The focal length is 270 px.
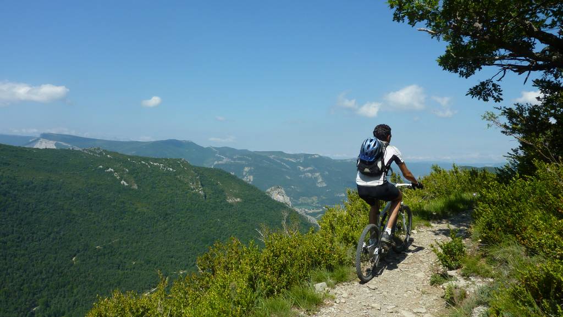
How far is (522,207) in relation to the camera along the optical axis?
5.09 m

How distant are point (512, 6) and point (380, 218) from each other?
6.24m

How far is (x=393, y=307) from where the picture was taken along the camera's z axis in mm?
4387

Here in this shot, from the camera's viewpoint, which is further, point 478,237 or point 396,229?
point 396,229

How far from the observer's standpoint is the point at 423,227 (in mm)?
8328

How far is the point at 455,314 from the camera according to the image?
3742 mm

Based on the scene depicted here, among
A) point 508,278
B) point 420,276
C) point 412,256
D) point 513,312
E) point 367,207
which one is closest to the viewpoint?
point 513,312

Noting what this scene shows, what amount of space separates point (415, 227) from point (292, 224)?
610 cm

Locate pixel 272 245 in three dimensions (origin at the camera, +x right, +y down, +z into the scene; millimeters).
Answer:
(-181, 1844, 5742)

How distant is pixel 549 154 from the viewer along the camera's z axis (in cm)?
605

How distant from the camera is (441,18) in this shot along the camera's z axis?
7535 millimetres

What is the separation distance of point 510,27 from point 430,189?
6.44 metres

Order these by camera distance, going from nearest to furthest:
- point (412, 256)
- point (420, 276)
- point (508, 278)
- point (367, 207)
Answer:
point (508, 278), point (420, 276), point (412, 256), point (367, 207)

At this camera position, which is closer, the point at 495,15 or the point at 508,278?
the point at 508,278

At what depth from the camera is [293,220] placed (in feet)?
47.9

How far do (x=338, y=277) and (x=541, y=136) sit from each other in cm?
568

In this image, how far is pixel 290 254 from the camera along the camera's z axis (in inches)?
219

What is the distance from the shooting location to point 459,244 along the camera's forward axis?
521 cm

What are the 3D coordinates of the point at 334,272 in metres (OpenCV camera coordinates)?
(1.07, 2.33, 5.53)

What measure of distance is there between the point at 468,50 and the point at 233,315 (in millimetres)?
9879

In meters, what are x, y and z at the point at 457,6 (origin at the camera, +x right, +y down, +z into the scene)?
(4.46, -3.86, 6.86)

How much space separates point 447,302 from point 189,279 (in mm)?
12146

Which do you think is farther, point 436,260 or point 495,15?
point 495,15
